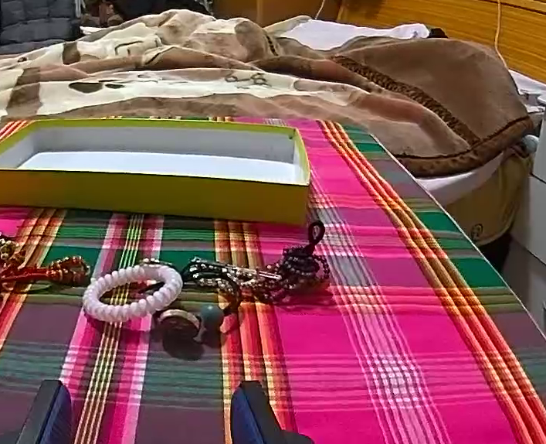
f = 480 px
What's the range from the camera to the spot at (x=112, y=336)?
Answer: 8.9in
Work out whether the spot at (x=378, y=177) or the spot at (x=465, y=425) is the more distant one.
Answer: the spot at (x=378, y=177)
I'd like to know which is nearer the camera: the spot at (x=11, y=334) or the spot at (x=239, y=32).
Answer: the spot at (x=11, y=334)
